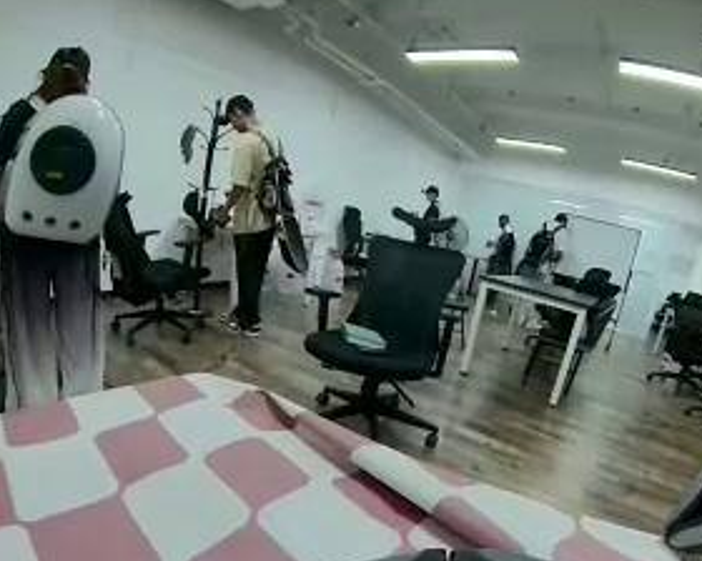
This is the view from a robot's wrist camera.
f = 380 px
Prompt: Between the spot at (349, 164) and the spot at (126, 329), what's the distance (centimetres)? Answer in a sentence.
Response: Going straight from the spot at (349, 164) to the spot at (126, 329) covers 364.3 cm.

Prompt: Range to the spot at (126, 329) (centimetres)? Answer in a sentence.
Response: The camera sees the spot at (126, 329) at a depth of 264.4 cm.

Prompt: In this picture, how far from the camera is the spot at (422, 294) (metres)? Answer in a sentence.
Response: The spot at (422, 294) appears at a camera distance of 1.843 m.

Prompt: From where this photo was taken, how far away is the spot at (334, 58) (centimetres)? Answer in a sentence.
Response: The z-distance from the camera to the spot at (334, 58) is 416.4 cm.

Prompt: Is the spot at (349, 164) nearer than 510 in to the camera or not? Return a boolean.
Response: true

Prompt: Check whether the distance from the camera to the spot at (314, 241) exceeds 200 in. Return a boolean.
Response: false

